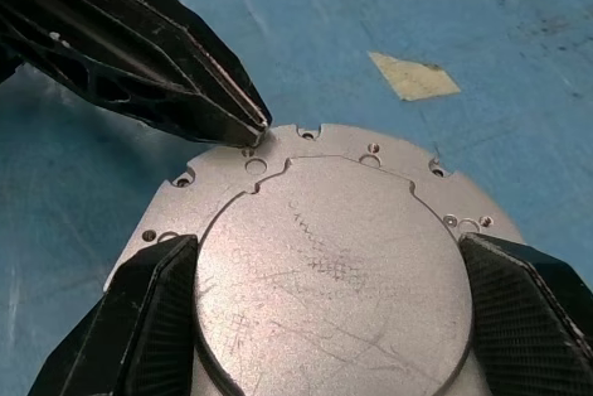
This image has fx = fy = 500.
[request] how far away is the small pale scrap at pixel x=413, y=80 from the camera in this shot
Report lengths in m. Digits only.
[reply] 0.188
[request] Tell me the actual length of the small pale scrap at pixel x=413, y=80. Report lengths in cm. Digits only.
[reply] 2.9
